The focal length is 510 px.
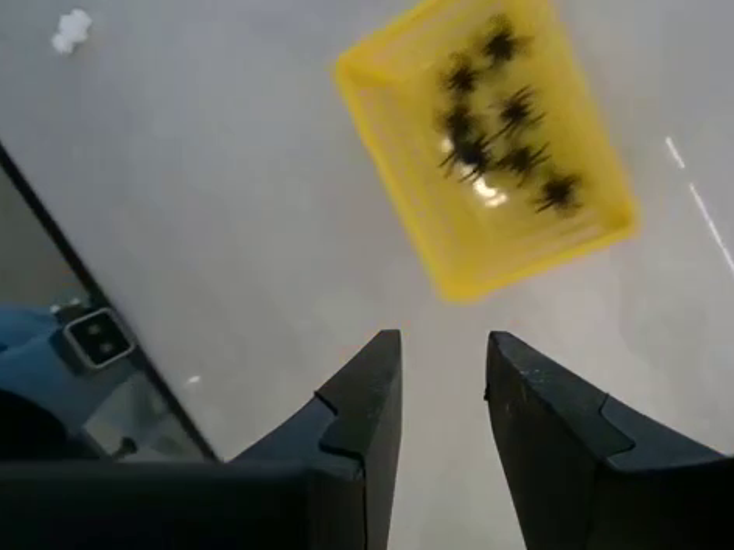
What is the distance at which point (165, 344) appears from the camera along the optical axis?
0.453 metres

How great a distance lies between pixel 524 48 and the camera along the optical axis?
284 mm

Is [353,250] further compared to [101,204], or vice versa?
[101,204]

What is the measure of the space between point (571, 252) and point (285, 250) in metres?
0.211

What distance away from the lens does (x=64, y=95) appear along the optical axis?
418 millimetres

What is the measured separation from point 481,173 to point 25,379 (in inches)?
15.04

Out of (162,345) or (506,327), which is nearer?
(506,327)

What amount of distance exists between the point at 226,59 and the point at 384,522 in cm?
35.3

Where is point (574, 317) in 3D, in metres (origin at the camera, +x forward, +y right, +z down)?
(0.321, 0.136, 0.028)

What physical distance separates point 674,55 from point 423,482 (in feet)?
1.115

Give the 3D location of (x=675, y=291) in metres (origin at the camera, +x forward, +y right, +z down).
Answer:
(0.294, 0.189, 0.010)

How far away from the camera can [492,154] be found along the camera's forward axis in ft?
1.008

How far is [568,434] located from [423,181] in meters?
0.262

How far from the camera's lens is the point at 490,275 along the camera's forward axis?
0.941 ft

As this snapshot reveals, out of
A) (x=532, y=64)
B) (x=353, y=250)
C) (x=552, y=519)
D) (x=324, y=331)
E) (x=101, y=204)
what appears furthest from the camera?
(x=101, y=204)

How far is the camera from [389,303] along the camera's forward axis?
14.40 inches

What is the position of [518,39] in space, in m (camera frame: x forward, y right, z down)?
(0.284, 0.088, -0.136)

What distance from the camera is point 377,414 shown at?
0.227 feet

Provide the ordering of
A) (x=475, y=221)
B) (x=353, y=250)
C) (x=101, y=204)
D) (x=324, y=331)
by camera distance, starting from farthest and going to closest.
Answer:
(x=101, y=204) > (x=324, y=331) > (x=353, y=250) > (x=475, y=221)

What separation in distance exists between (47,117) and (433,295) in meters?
0.347

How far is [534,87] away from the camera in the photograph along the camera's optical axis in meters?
0.289

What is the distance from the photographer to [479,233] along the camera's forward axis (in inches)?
12.65

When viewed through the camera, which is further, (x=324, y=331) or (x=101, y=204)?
(x=101, y=204)
